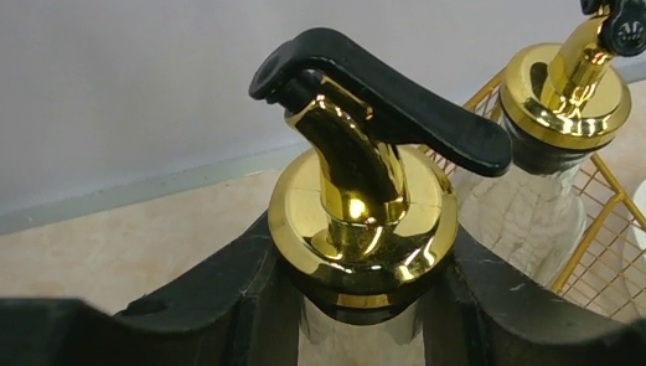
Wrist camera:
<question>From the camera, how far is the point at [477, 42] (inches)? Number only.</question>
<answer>19.2</answer>
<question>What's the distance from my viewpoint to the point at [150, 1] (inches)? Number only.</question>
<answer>14.4</answer>
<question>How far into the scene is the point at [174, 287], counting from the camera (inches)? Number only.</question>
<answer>3.4</answer>
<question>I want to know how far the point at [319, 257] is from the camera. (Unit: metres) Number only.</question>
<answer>0.096</answer>
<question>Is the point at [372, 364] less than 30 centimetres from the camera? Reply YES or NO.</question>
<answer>YES</answer>
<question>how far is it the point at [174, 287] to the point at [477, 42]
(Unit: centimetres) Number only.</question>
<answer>45.9</answer>
